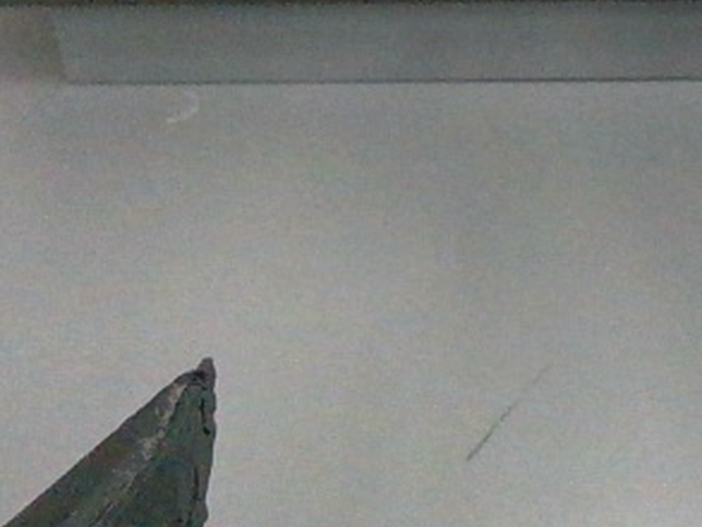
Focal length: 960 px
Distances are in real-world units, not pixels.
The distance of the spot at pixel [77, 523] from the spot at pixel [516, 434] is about 831 millimetres.
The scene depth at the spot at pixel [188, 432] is 97 millimetres.
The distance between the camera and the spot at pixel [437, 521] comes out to 816 millimetres.
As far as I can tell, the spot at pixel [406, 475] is 863 millimetres from the camera.
